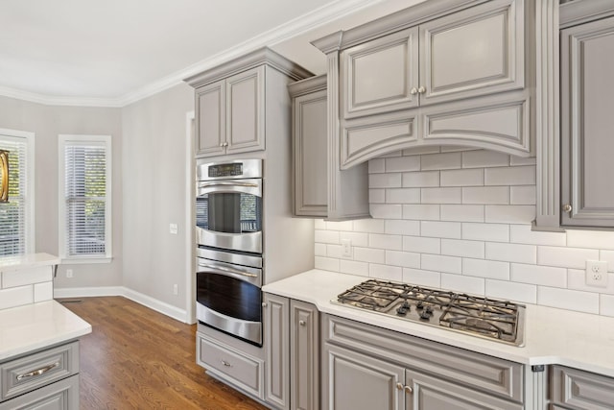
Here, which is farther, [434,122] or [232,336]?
[232,336]

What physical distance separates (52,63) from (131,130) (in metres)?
1.19

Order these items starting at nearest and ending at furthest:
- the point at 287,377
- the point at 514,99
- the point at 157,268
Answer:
the point at 514,99 < the point at 287,377 < the point at 157,268

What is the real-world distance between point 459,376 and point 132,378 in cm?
254

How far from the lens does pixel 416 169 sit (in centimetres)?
218

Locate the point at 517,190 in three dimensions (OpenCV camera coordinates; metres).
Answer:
(1.17, -0.08, 1.84)

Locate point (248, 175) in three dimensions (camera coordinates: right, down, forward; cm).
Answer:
(-40, -21, 231)

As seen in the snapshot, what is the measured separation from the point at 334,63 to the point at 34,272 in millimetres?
2086

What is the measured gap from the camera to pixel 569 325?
1539 mm

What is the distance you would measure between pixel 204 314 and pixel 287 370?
88cm

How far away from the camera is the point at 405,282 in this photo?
2.25 meters

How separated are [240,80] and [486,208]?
1.84 m

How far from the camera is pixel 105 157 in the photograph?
4.82m

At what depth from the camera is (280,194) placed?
2367mm

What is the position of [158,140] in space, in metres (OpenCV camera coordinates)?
(-1.90, -0.82, 4.25)

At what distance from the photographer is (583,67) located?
4.58ft

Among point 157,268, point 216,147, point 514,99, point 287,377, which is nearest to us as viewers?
point 514,99

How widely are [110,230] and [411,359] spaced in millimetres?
4694

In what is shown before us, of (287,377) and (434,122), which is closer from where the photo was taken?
(434,122)

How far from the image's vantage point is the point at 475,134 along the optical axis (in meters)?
1.59

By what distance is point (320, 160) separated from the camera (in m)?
2.28

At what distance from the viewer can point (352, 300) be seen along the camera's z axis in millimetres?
1879

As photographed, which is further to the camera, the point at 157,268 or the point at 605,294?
the point at 157,268
